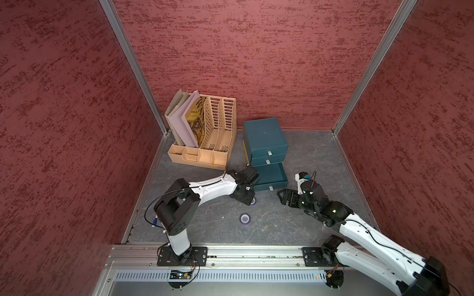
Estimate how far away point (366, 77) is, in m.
0.950
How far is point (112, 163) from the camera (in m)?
0.774
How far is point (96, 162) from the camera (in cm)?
68.8
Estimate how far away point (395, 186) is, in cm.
78.7
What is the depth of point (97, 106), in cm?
68.8
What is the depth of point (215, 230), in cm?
82.8
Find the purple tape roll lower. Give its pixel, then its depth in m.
(245, 218), 0.857 m
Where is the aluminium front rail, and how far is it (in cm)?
(225, 264), 74.8 cm
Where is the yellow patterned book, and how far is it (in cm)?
(195, 117), 100.6 cm
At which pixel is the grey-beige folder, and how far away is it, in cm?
(181, 96), 96.8 cm
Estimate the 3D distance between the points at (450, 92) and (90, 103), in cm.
123.8
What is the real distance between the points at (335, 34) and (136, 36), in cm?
90.8
